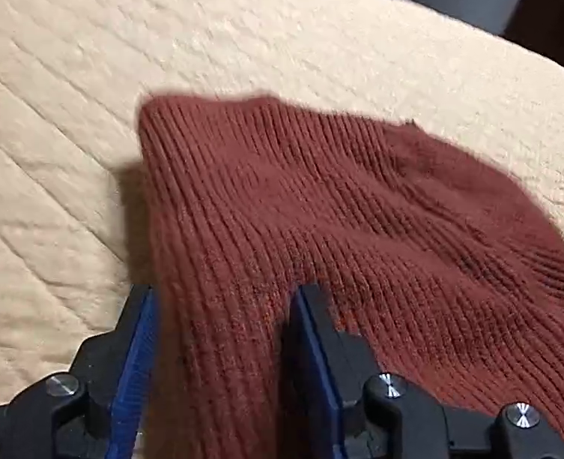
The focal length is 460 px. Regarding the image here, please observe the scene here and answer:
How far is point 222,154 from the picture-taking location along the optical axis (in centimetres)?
15.6

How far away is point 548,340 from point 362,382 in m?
0.102

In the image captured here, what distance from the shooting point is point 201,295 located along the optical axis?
0.392 ft

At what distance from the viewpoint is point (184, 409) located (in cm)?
10.5

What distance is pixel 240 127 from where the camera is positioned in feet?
0.570

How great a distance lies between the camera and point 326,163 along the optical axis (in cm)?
17.7

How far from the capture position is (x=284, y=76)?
28.4 cm

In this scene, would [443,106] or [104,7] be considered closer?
[104,7]

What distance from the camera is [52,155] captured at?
0.594 feet

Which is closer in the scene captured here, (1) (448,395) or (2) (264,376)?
(2) (264,376)

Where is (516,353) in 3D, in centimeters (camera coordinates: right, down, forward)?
(8.3, 4.6, 14.3)

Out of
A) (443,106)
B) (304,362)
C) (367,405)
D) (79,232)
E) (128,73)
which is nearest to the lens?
(367,405)

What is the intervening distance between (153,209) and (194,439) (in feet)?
0.231

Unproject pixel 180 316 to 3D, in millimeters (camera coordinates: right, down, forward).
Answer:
(-26, 23, 117)

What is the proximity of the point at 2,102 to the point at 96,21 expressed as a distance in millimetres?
108

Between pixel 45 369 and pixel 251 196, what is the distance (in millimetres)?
87

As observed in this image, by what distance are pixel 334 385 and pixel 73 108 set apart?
0.186 metres

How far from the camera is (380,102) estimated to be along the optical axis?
0.302m

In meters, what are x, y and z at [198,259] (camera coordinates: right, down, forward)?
(-0.023, 0.008, 0.125)

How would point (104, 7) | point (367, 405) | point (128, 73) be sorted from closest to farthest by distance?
point (367, 405) → point (128, 73) → point (104, 7)

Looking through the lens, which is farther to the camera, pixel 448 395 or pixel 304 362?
pixel 448 395

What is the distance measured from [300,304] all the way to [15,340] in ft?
0.302

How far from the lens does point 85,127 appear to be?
19.9cm
